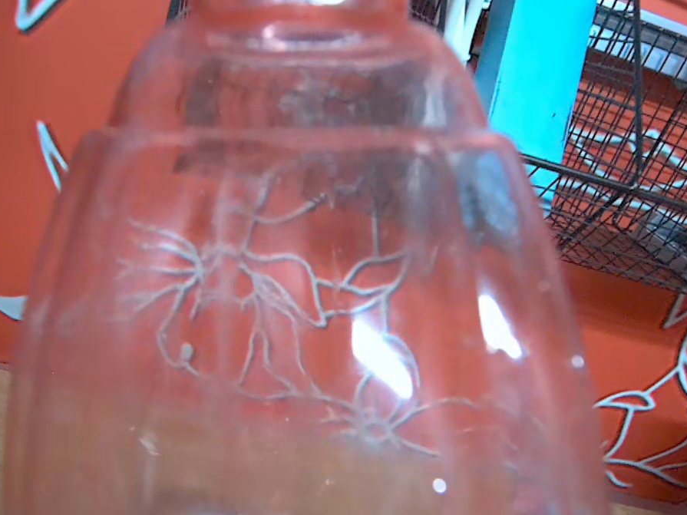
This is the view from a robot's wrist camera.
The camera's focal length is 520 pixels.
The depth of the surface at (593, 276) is 490 mm.
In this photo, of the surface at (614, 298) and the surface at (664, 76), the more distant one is the surface at (614, 298).
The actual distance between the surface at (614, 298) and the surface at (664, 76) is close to 191 mm.
